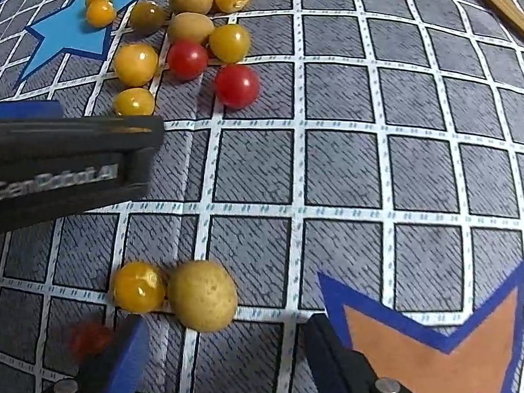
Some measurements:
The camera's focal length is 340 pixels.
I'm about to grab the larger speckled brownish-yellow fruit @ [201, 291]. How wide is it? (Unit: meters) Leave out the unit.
0.026
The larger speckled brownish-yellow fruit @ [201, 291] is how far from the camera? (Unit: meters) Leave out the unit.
0.116
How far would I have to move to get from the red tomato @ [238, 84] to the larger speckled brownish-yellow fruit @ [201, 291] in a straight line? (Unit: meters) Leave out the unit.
0.092
